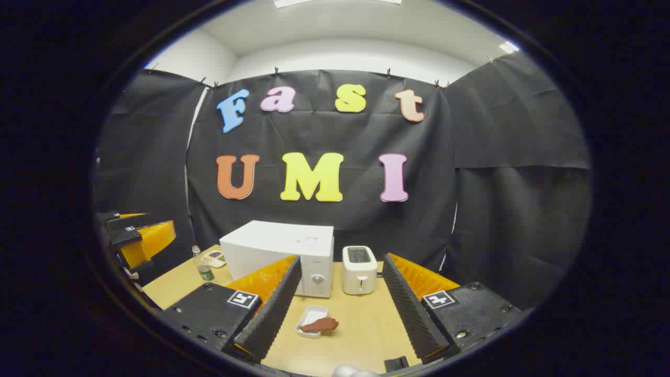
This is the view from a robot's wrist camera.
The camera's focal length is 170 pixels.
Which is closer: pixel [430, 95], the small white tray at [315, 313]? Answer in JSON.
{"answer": "small white tray at [315, 313]"}
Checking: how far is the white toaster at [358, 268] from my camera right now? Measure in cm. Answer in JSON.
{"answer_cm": 53.7}
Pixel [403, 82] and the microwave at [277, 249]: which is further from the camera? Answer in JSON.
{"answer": "pixel [403, 82]"}
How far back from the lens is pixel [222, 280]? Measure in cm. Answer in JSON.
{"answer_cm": 50.0}
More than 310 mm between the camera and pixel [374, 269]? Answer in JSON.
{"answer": true}
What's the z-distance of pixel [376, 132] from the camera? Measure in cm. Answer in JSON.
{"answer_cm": 91.5}
